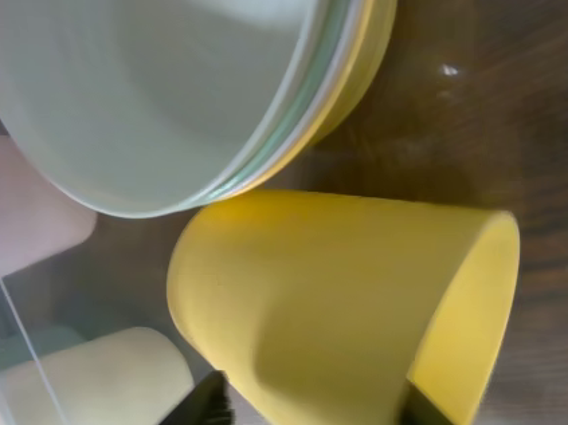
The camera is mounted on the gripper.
Is the white bowl at x=141, y=83 less than 7 cm from where the fingers end?
No
From the jaws, how far left or right is the yellow cup at x=341, y=292 in cm? Use a full sentence.
Compared with the fingertips, the yellow cup at x=341, y=292 sits off to the side by 0.7 cm right.
What is the depth value of the yellow cup at x=341, y=292 in cm? Use a full sentence.
As far as I can tell, the yellow cup at x=341, y=292 is 8.7 cm from the camera.
in the cam frame, jaws up or down toward the yellow cup at x=341, y=292
Use a full sentence.
As shown by the wrist cam, the gripper reaches the yellow cup at x=341, y=292 in aim by moving up.
